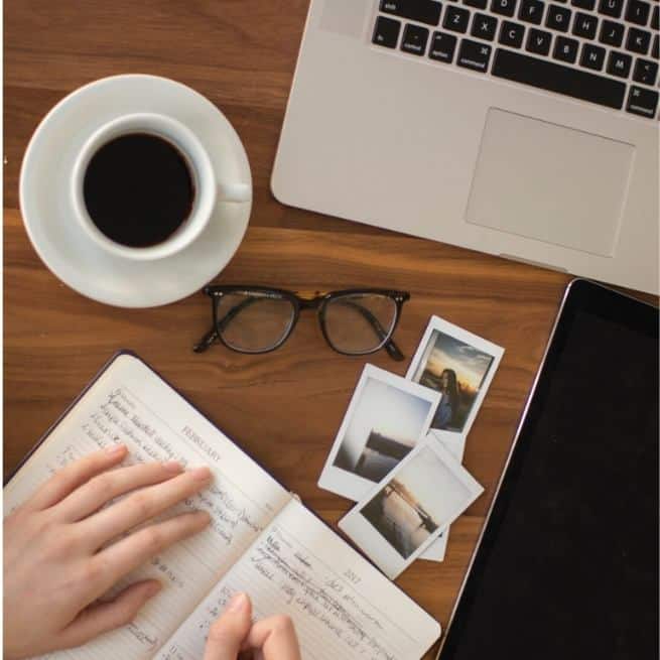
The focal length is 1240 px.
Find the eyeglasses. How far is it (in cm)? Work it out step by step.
Position in the image: (283, 312)
Edges: (213, 316), (398, 320)
Size in the image = √((398 − 213)² + (320 − 316)²) = 185 px
True size ≈ 12.7 cm
Depth = focal length × true size ÷ size in the image = 1240 × 12.7 ÷ 185 = 85.1 cm
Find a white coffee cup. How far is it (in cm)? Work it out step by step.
Position in the image: (195, 167)
Edges: (75, 165), (248, 200)
Size in the image = √((248 − 75)² + (200 − 165)²) = 177 px
True size ≈ 10.6 cm
Depth = focal length × true size ÷ size in the image = 1240 × 10.6 ÷ 177 = 74.3 cm
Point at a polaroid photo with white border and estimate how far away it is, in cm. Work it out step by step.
Position in the image: (410, 508)
Edges: (364, 552), (457, 462)
Size in the image = √((457 − 364)² + (552 − 462)²) = 129 px
True size ≈ 9.1 cm
Depth = focal length × true size ÷ size in the image = 1240 × 9.1 ÷ 129 = 87.5 cm
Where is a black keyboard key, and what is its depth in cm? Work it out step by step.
Position in the image: (558, 79)
Edges: (494, 60), (624, 96)
Size in the image = √((624 − 494)² + (96 − 60)²) = 135 px
True size ≈ 9.2 cm
Depth = focal length × true size ÷ size in the image = 1240 × 9.2 ÷ 135 = 84.5 cm
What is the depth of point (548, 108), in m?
0.853
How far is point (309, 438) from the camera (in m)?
0.858
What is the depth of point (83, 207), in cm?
74.3
